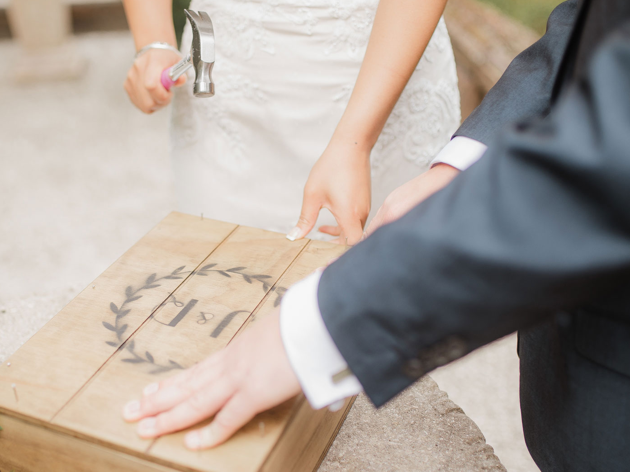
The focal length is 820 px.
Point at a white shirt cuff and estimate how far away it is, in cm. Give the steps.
Pixel: (314, 347)
Edges: (292, 285), (335, 408)
Span in the image = √((335 - 292)² + (408 - 285)²) = 130 px
Physical span ≈ 10.0 cm
Distance = focal length · physical span / span in the image = 820 · 10.0 / 130 = 63.1 cm
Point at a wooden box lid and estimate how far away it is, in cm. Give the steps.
Pixel: (155, 340)
Edges: (28, 421), (324, 242)
Span in the image = √((324 - 28)² + (421 - 242)²) = 346 px
Physical span ≈ 34.2 cm
Distance = focal length · physical span / span in the image = 820 · 34.2 / 346 = 81.1 cm
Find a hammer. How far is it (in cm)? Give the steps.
Pixel: (195, 57)
Edges: (194, 96), (204, 11)
Span in the image = √((204 - 194)² + (96 - 11)²) = 86 px
Physical span ≈ 10.0 cm
Distance = focal length · physical span / span in the image = 820 · 10.0 / 86 = 95.3 cm
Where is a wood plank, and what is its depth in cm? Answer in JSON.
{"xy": [99, 319], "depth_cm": 82.2}
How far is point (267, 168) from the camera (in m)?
1.186
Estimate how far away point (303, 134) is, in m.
1.154
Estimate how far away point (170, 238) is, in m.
0.961
